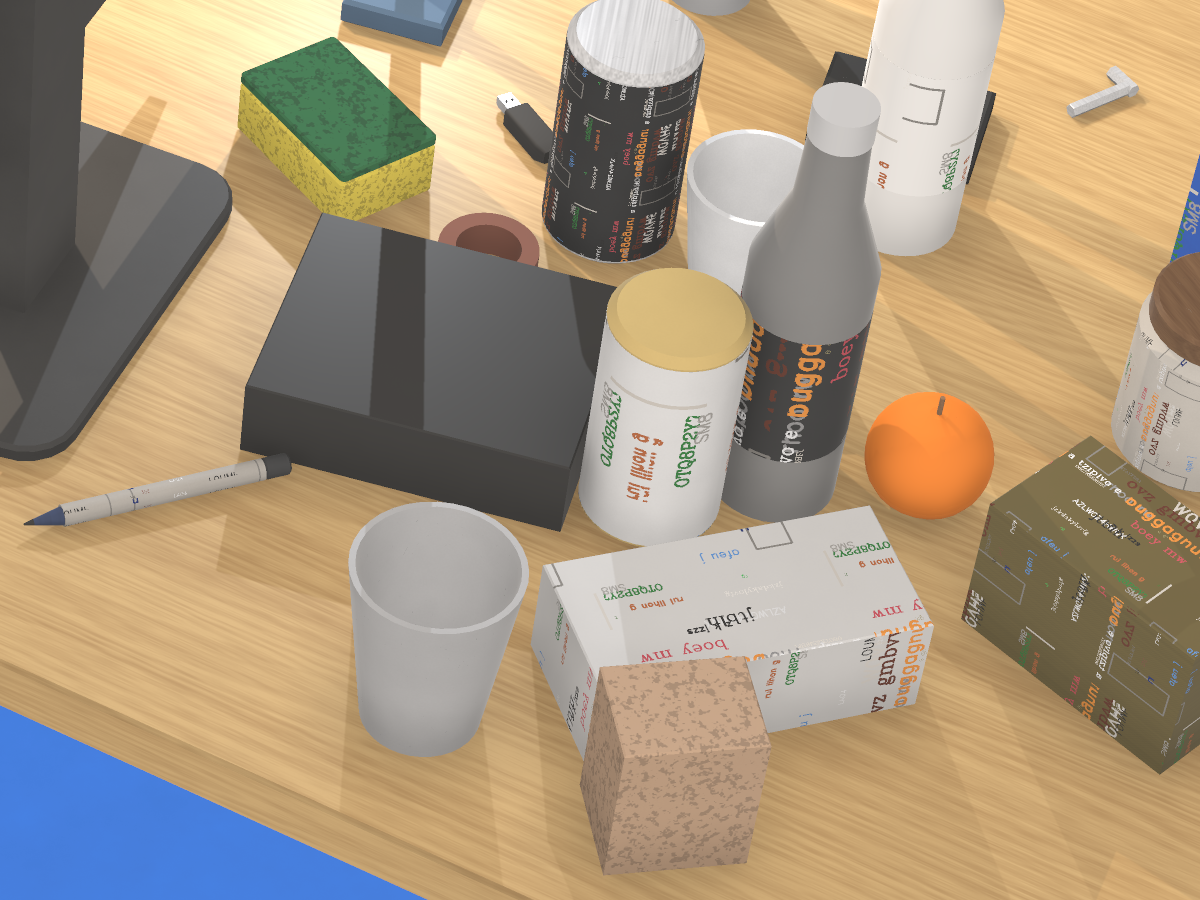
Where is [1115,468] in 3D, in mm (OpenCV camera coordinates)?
(232, 8, 2079)

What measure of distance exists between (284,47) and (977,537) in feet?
1.50

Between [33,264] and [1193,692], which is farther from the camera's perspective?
[33,264]

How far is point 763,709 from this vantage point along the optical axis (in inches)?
79.99

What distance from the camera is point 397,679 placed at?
1972mm

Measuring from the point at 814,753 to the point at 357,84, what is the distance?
1.452 ft

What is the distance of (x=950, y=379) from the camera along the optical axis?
2.22 m

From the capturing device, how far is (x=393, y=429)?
2099mm

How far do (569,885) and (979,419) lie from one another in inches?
12.56

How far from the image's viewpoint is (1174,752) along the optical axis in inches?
80.78

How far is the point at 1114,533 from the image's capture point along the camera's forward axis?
2.05 meters

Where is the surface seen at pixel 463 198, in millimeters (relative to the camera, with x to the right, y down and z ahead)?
(-67, -124, 2272)

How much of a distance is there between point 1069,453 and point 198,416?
1.326 feet

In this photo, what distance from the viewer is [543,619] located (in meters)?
2.04

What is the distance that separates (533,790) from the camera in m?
2.01

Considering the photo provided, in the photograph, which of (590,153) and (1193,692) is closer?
(1193,692)
